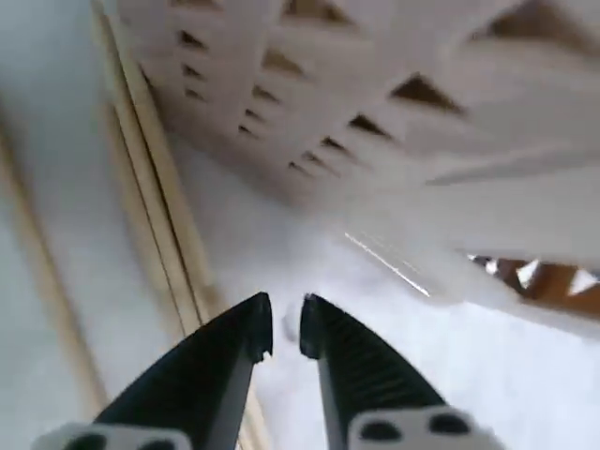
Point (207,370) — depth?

That's 9.5 cm.

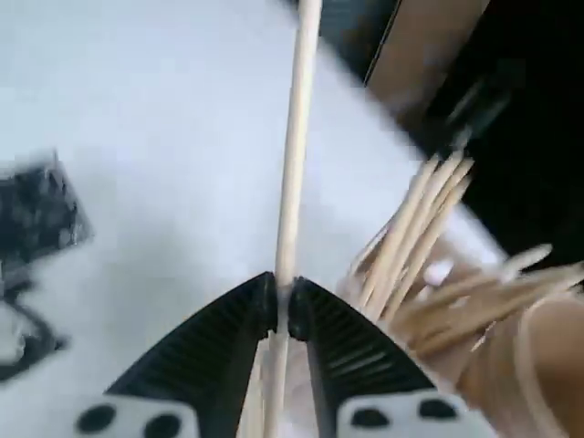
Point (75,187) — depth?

That's 33.2 cm.

